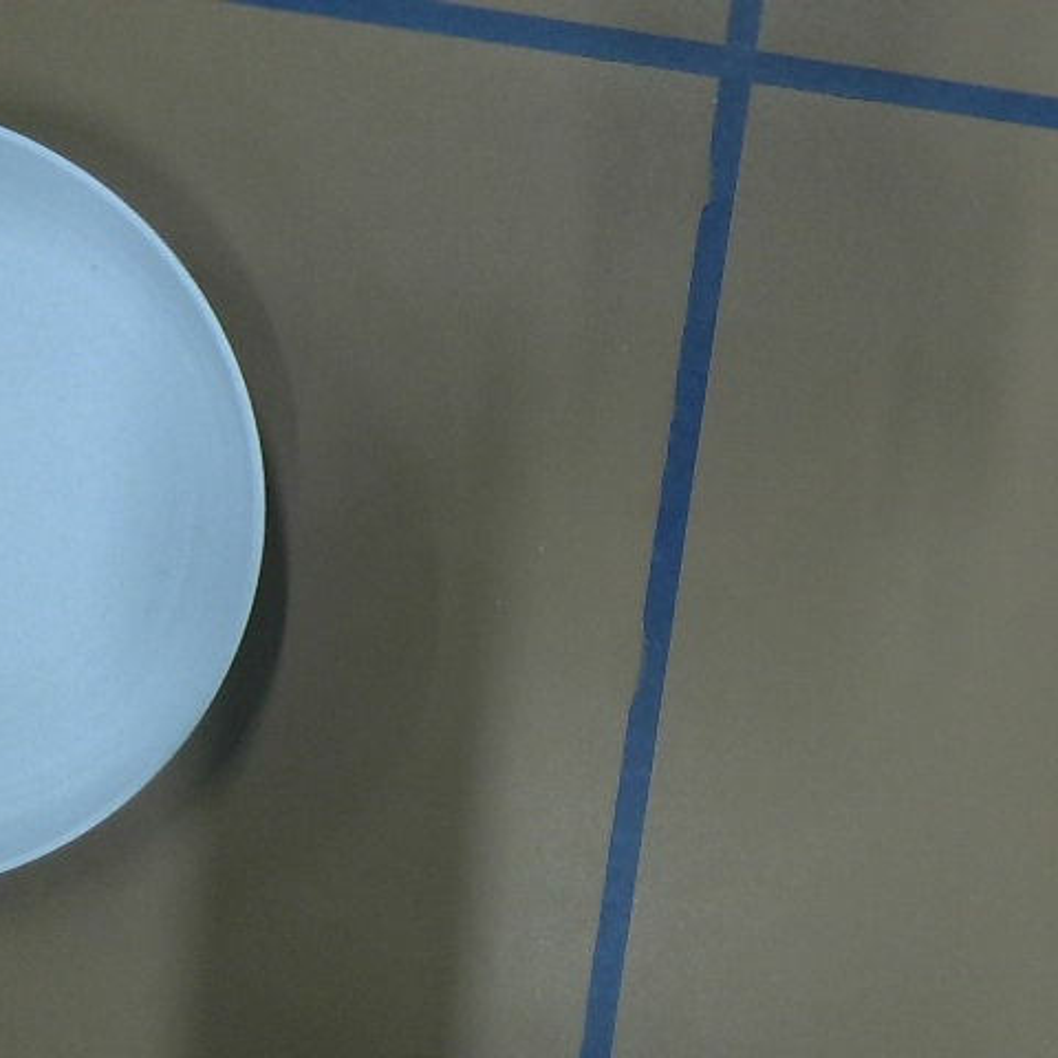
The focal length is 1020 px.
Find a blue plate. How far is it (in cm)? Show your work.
Position in the image: (113, 463)
Opposite edges: (114, 197), (114, 810)
Size in pixels = 810 - 197 = 613 px
Actual size: about 17.8 cm
Depth = focal length * actual size / size in pixels = 1020 * 17.8 / 613 = 29.6 cm
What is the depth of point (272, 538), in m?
0.322
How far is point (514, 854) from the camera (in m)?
0.328
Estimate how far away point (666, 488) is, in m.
0.325
